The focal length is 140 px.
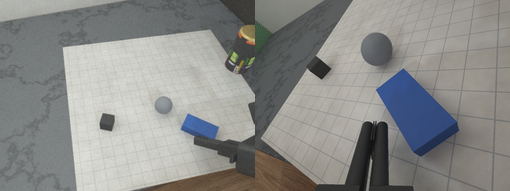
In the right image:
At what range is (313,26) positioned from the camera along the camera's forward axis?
0.507m

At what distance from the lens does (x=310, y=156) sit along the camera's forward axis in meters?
0.177

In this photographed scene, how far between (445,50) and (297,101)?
27.2 cm

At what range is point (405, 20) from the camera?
22.8 cm

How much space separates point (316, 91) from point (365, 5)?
0.253m

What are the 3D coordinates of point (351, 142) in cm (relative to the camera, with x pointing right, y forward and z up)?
(-3.6, 15.7, -5.3)

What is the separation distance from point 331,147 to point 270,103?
27.6cm

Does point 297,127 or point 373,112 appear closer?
point 373,112

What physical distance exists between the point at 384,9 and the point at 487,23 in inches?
7.97

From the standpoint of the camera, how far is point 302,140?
201 millimetres

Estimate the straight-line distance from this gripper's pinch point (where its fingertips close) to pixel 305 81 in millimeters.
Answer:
245

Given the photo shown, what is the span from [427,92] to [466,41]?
0.273 feet

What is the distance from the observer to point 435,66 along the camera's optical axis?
0.153m

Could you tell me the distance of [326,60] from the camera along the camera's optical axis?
0.986 ft

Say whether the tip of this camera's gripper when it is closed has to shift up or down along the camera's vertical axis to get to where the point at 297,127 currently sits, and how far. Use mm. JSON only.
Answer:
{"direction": "down", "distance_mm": 21}

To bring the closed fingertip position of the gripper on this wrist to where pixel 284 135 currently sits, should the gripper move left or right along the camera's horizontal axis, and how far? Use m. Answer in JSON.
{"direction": "left", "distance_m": 0.157}

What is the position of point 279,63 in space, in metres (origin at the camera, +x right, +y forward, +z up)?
(-0.363, 0.487, 0.113)

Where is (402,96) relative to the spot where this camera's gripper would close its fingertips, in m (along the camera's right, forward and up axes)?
(0.025, 0.003, 0.030)

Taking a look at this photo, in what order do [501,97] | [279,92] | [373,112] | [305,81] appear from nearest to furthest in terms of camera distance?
1. [501,97]
2. [373,112]
3. [305,81]
4. [279,92]

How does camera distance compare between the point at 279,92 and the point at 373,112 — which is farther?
the point at 279,92

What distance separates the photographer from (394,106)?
5.01 inches

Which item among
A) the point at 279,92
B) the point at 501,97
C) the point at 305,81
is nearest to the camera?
the point at 501,97

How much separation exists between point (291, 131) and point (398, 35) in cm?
23.2

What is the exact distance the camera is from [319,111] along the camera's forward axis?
218 mm

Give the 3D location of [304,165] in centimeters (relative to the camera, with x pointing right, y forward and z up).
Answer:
(-9.9, 17.5, -8.8)

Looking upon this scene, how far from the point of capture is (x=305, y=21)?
0.623 meters
